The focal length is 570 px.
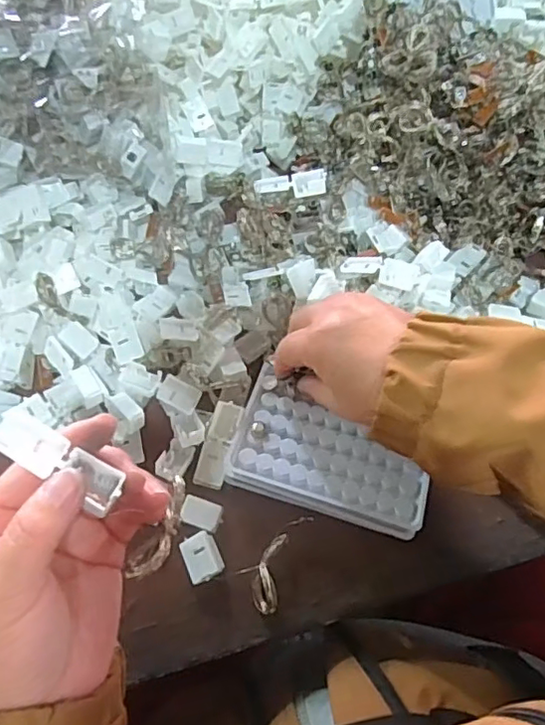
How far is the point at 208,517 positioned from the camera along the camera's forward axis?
1.221ft

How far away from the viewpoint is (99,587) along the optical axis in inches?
10.61

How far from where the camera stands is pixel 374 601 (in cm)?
36.6

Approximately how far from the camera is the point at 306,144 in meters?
0.521

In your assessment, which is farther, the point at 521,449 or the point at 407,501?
the point at 407,501

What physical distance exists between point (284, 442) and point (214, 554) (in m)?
0.085

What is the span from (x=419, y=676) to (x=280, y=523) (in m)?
0.121

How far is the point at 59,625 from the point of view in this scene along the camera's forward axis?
0.232 m

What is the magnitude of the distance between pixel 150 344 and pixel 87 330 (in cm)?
4.6

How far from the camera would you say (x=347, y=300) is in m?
0.356

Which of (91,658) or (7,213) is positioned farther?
(7,213)

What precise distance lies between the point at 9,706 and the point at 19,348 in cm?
24.8

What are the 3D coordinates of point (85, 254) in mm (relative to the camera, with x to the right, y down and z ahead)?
(-144, -83, 442)

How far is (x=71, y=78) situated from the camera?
44.0 centimetres

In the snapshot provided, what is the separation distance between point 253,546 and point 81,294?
0.733 ft

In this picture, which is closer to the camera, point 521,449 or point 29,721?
point 29,721

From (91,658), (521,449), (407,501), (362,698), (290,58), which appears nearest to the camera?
(91,658)

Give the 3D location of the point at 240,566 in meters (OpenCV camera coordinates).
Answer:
(-0.021, 0.132, 0.371)

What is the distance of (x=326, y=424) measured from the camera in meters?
0.398

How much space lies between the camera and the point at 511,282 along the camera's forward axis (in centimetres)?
44.7

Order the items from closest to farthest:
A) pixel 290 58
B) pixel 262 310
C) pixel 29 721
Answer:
pixel 29 721 < pixel 262 310 < pixel 290 58

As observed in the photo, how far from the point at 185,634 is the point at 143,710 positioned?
87 millimetres

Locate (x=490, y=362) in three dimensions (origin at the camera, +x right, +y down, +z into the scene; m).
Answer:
(0.111, 0.000, 0.291)
